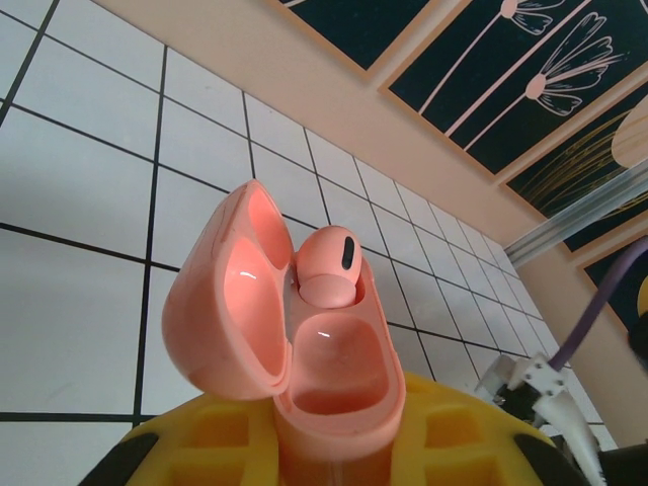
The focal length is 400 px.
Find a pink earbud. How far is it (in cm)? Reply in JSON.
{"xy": [329, 257], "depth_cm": 8.7}
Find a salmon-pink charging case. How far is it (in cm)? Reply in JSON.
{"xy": [336, 382], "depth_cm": 7.2}
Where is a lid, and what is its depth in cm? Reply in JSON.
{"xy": [224, 318], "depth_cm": 5.7}
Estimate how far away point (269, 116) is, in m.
0.511
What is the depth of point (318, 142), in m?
0.566
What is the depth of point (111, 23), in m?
0.397
